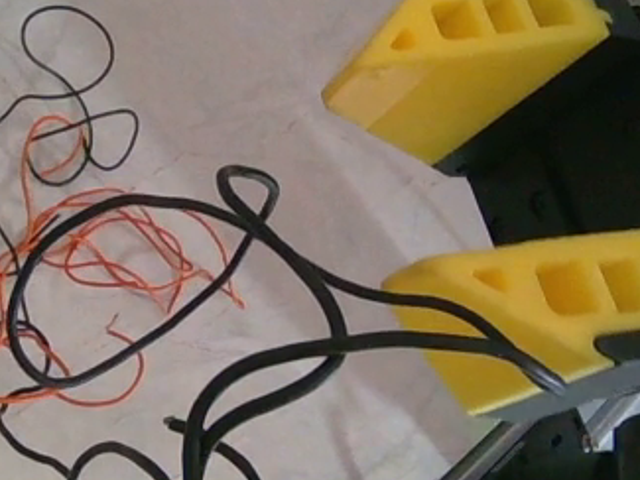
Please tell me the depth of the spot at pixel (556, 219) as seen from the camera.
8.4 inches

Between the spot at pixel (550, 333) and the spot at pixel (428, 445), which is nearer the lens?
The spot at pixel (550, 333)

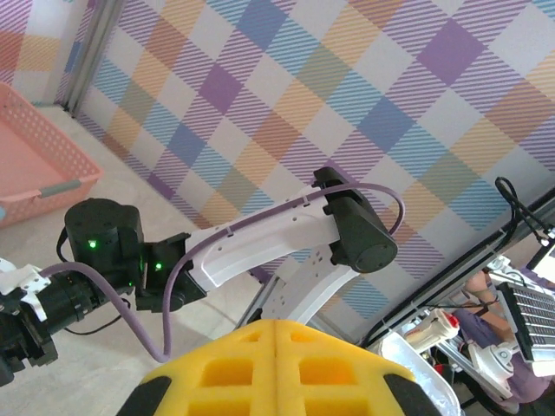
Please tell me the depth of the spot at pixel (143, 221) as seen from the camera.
30.3 inches

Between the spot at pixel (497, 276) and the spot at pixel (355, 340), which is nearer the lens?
The spot at pixel (497, 276)

